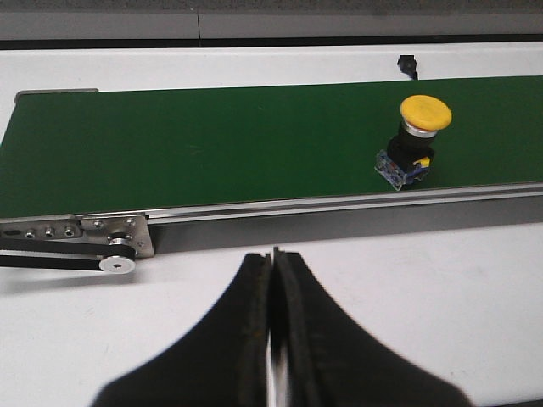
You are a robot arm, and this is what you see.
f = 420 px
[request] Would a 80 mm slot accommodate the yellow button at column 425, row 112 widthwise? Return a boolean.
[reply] True
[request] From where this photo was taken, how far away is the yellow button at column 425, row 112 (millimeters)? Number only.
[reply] 323
